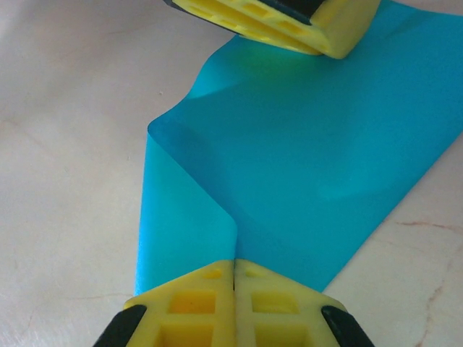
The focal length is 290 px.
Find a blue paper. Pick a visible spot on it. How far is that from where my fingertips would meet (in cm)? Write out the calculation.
Where the fingertips would meet: at (234, 275), depth ≈ 9.4 cm
Blue paper: at (288, 152), depth ≈ 10.7 cm
Ahead = object depth - fingertip depth = 10.7 - 9.4 = 1.3 cm
Right of the fingertips ≈ 2.0 cm
Down from the fingertips ≈ -4.2 cm
Straight-line distance = √(ahead² + right² + down²) = √(1.3² + 2.0² + (-4.2)²) = 4.8 cm
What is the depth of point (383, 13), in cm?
10.6
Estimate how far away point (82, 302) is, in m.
0.130
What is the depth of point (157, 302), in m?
0.066
